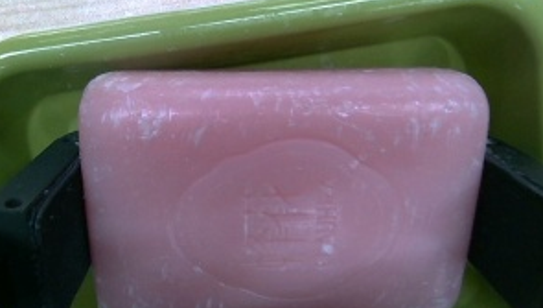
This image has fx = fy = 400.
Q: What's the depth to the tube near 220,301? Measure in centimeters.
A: There isn't a tube in this view.
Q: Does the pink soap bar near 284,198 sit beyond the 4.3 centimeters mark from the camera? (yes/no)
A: Yes
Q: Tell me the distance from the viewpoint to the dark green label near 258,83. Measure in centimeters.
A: I can't find the dark green label in this picture.
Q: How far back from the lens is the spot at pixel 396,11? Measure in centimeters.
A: That's 8.6 centimeters.
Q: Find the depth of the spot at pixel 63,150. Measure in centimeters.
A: 7.9 centimeters or so.
